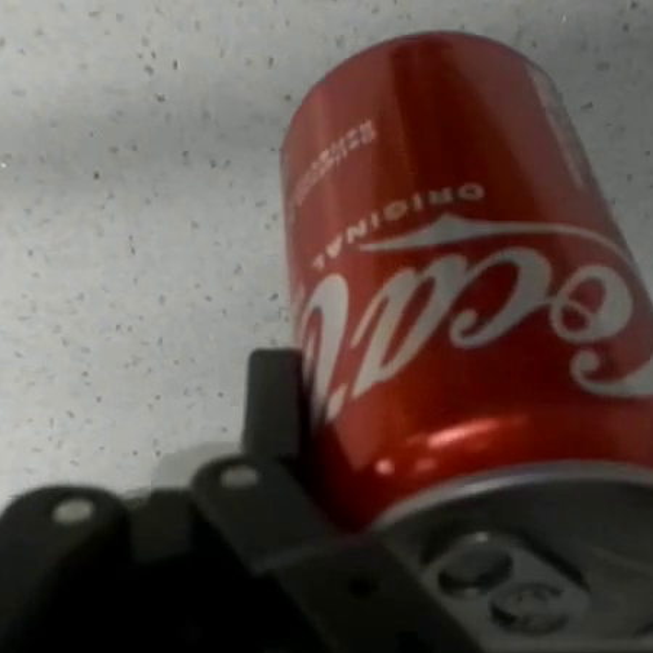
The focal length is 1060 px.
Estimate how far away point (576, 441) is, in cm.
12.3
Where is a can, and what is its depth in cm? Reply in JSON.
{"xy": [514, 452], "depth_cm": 12.3}
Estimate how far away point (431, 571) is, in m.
0.13
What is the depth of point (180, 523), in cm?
12.3
